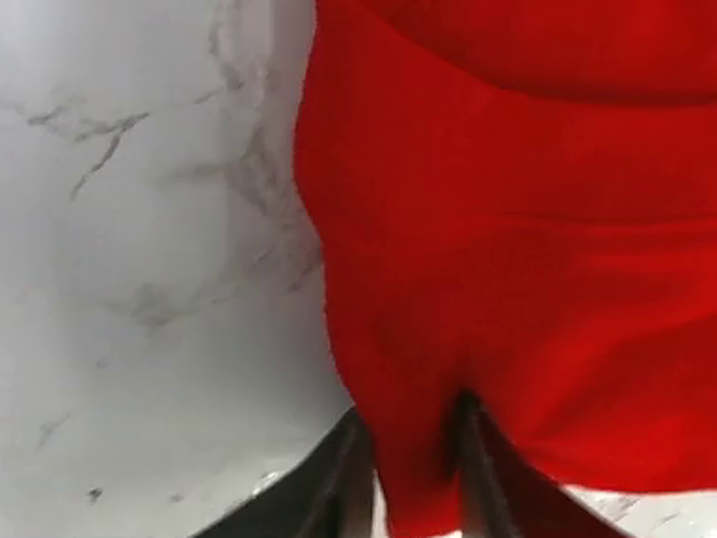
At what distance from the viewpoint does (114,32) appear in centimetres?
10.8

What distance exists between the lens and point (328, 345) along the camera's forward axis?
14.0 centimetres

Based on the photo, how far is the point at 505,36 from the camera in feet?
0.41

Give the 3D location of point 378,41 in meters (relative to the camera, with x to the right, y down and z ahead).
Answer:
(0.003, -0.035, 0.116)

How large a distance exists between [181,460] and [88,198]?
0.05 m

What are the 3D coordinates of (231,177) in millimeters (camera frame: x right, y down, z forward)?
(-20, -14, 121)

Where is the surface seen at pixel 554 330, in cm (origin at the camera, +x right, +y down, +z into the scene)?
(3.8, 1.2, 14.0)

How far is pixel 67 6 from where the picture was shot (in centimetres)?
10.5

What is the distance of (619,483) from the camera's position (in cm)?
16.9

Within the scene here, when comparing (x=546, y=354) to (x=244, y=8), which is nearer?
(x=244, y=8)

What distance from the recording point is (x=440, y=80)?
0.12m

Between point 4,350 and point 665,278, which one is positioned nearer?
point 4,350

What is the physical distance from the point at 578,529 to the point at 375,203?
63 millimetres

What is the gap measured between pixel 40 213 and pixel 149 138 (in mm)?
20

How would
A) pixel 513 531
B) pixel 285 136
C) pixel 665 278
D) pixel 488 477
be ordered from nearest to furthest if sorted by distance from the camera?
pixel 513 531 < pixel 488 477 < pixel 285 136 < pixel 665 278

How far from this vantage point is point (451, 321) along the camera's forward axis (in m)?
0.14

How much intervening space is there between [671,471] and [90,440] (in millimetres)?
132

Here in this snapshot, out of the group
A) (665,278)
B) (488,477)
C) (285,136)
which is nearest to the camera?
(488,477)

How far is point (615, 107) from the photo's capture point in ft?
0.43

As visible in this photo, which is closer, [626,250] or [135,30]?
[135,30]

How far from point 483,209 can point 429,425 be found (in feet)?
0.14

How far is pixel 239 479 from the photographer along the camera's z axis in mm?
145

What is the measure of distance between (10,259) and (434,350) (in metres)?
0.07
